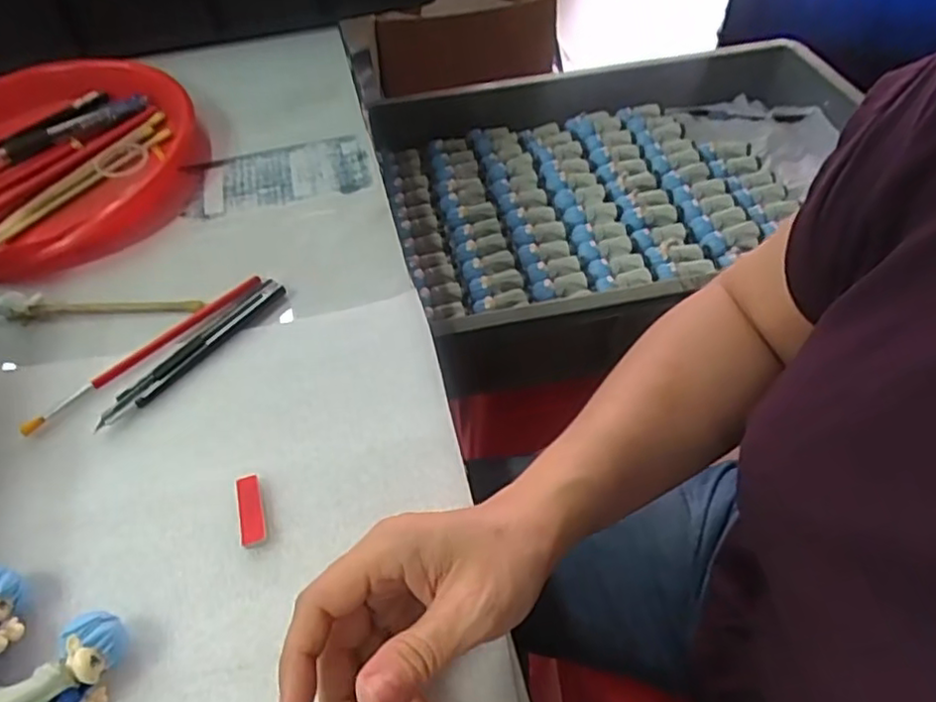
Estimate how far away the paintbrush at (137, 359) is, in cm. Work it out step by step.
Edges: (20, 433), (261, 277)
Physical span across the line of sight ≈ 17.9 cm
Span in pixels = √((261 − 20)² + (433 − 277)²) = 287 px
Focal length ≈ 660 px
Distance from the camera = focal length × physical span / span in pixels = 660 × 17.9 / 287 = 41.2 cm
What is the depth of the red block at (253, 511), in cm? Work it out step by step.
Edges: (247, 474), (254, 546)
Physical span across the line of sight ≈ 3.7 cm
Span in pixels = √((254 − 247)² + (546 − 474)²) = 72 px
Distance from the camera = focal length × physical span / span in pixels = 660 × 3.7 / 72 = 33.9 cm
